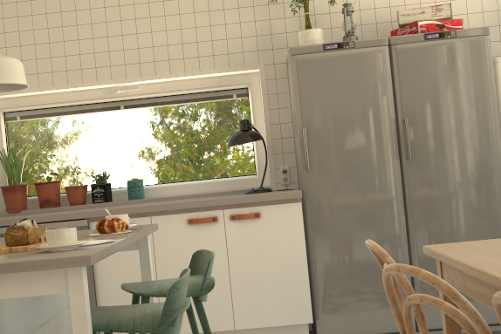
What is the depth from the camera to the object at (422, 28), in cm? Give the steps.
Edges: (391, 31), (462, 24)
Actual span across the line of sight ≈ 43.5 cm
Span in the image = √((462 − 391)² + (31 − 24)²) = 71 px
Focal length ≈ 770 px
Depth = focal length × actual span ÷ span in the image = 770 × 43.5 ÷ 71 = 471.8 cm
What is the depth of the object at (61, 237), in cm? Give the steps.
Edges: (41, 239), (77, 235)
Actual span across the line of sight ≈ 11.0 cm
Span in the image = √((77 − 41)² + (239 − 235)²) = 36 px
Depth = focal length × actual span ÷ span in the image = 770 × 11.0 ÷ 36 = 235.3 cm
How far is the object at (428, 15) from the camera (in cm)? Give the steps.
Edges: (397, 17), (451, 10)
Actual span across the line of sight ≈ 32.6 cm
Span in the image = √((451 − 397)² + (17 − 10)²) = 54 px
Depth = focal length × actual span ÷ span in the image = 770 × 32.6 ÷ 54 = 464.9 cm
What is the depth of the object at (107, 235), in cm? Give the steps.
Edges: (88, 234), (131, 234)
Actual span across the line of sight ≈ 16.6 cm
Span in the image = 131 − 88 = 43 px
Depth = focal length × actual span ÷ span in the image = 770 × 16.6 ÷ 43 = 297.3 cm
